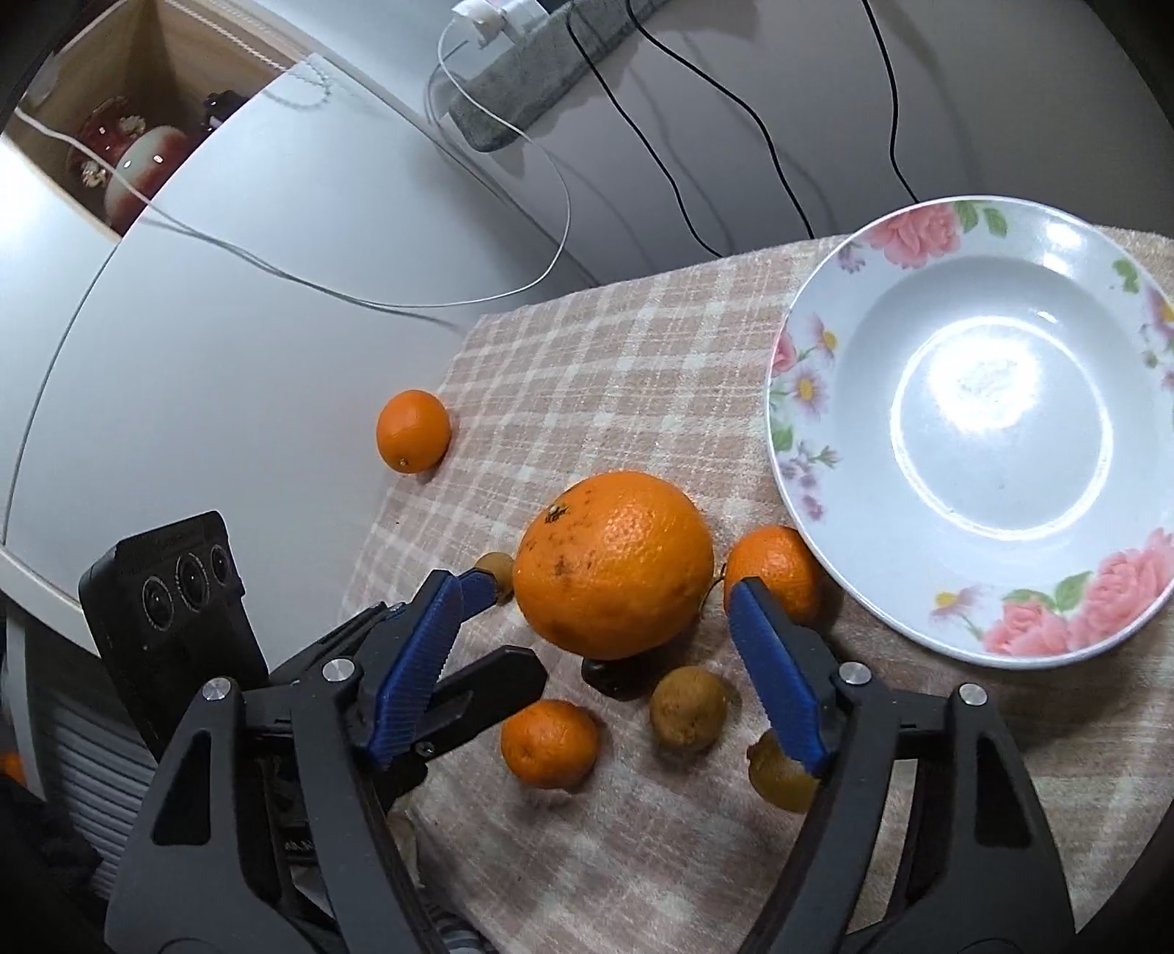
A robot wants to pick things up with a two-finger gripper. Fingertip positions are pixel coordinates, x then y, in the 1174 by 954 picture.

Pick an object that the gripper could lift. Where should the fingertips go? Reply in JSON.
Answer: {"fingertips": [[633, 722], [772, 711]]}

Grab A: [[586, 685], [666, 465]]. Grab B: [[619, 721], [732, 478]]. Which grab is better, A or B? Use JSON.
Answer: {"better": "A", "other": "slips"}

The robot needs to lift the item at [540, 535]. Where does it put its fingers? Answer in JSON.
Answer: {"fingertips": [[567, 680], [678, 463]]}

